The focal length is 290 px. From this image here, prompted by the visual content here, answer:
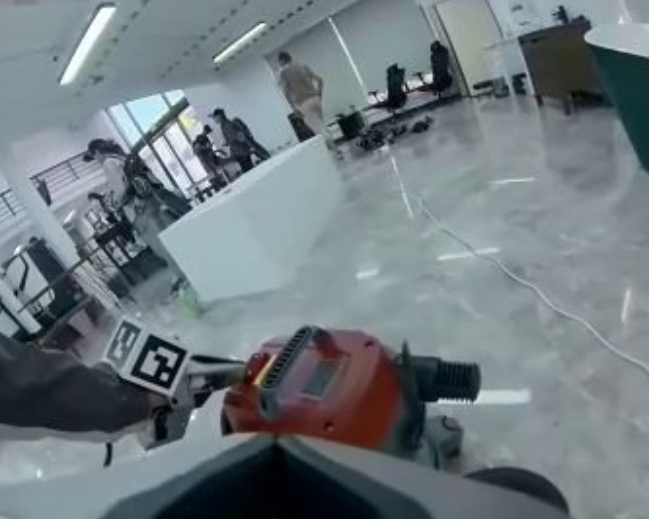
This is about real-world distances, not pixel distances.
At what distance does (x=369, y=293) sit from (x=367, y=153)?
3189mm

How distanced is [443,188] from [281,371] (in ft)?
5.955

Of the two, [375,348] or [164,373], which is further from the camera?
[375,348]

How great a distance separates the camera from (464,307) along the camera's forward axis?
3.062 feet

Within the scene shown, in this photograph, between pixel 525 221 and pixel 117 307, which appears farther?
pixel 117 307

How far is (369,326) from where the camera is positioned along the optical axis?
1.044 metres

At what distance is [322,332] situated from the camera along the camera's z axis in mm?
405

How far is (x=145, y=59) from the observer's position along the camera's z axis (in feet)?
11.509

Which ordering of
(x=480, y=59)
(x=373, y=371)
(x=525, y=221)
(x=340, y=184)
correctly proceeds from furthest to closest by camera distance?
(x=480, y=59)
(x=340, y=184)
(x=525, y=221)
(x=373, y=371)

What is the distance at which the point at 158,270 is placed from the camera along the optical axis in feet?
11.976

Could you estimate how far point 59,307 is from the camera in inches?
110.53

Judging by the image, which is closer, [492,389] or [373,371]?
[373,371]

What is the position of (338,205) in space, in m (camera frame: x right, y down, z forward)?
(0.116, -0.442, 2.424)

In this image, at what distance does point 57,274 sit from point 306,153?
11.736 ft

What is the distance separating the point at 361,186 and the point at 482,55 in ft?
14.000

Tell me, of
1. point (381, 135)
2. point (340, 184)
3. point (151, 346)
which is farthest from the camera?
point (381, 135)

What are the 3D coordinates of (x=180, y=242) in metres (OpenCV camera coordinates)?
(-0.879, -0.114, 1.662)

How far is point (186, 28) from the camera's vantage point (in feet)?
11.189

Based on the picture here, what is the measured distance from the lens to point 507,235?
3.798ft

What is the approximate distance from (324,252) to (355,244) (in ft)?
0.677

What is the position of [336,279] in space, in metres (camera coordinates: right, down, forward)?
(0.058, 0.099, 1.427)

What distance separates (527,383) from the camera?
2.042ft

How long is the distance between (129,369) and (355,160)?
12.751 feet
